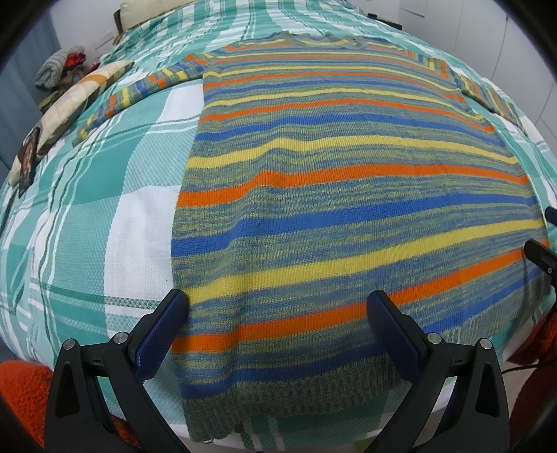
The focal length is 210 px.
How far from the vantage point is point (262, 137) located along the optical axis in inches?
5.47

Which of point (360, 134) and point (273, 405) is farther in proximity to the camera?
point (360, 134)

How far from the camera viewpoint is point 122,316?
0.097 meters

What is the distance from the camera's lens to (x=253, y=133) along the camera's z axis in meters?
0.142

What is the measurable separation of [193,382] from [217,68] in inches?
12.77

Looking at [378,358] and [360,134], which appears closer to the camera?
[378,358]

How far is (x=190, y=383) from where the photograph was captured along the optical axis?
0.080 metres

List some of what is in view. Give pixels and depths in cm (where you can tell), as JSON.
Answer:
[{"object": "knitted sweater", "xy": [348, 167], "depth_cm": 12.2}, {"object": "patterned pillow", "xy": [70, 97]}]

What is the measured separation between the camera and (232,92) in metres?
0.182

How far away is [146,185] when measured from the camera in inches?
5.22

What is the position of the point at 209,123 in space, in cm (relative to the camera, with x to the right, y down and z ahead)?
(-5.4, -8.7, 15.4)

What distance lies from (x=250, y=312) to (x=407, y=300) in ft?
0.259

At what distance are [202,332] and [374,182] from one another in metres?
0.124

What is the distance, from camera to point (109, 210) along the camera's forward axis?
12.5 cm

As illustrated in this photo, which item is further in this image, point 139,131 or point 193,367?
point 139,131

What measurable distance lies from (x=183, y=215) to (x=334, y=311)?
9.6cm

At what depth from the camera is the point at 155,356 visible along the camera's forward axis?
6.4 cm

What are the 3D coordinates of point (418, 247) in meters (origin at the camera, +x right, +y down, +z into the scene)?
(0.078, 0.010, 0.099)
